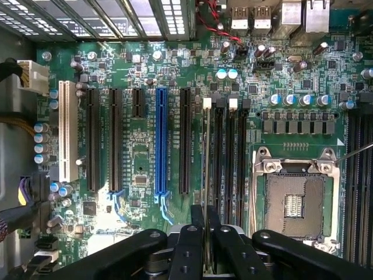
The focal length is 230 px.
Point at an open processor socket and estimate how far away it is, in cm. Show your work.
Position in the image: (295, 204)
Opposite edges: (249, 198), (338, 200)
Apparent size = √((338 - 249)² + (200 - 198)²) = 89 px
Actual size ≈ 7.7 cm
Distance = focal length × actual size / apparent size = 230 × 7.7 / 89 = 19.9 cm
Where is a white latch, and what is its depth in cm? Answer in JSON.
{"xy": [207, 103], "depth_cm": 18.1}
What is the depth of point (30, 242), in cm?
20.6
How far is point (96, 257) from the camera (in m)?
0.08
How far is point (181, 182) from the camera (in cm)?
19.5
